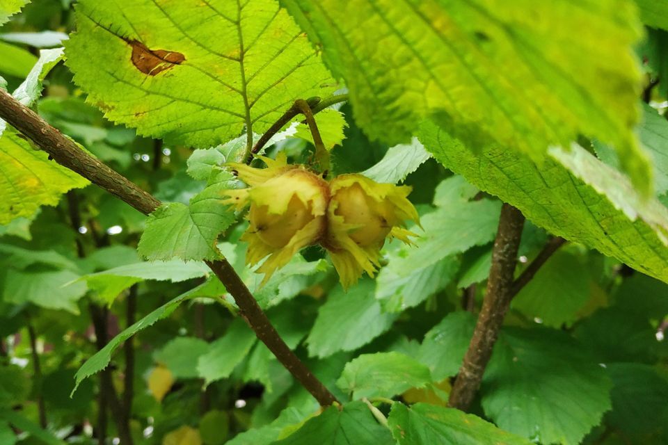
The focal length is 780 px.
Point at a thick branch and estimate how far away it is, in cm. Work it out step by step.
Pixel: (490, 308)
Opposite edges: (463, 409), (517, 209)
Size in pixels = √((517 - 463)² + (409 - 209)²) = 207 px
Physical size ≈ 7.7 cm
Distance = focal length × physical size / size in pixels = 780 × 7.7 / 207 = 29.0 cm
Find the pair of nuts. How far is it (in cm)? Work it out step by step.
Pixel: (319, 216)
Opposite edges: (227, 201), (417, 220)
Size in pixels = √((417 - 227)² + (220 - 201)²) = 191 px
Physical size ≈ 4.3 cm
Distance = focal length × physical size / size in pixels = 780 × 4.3 / 191 = 17.6 cm
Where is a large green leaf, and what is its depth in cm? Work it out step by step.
Pixel: (126, 334)
Opposite edges: (72, 390), (201, 286)
Size in pixels = √((201 - 72)² + (390 - 286)²) = 166 px
Physical size ≈ 4.7 cm
Distance = focal length × physical size / size in pixels = 780 × 4.7 / 166 = 22.1 cm
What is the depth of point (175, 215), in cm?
19.8
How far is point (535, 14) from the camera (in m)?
0.121
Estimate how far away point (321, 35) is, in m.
0.156
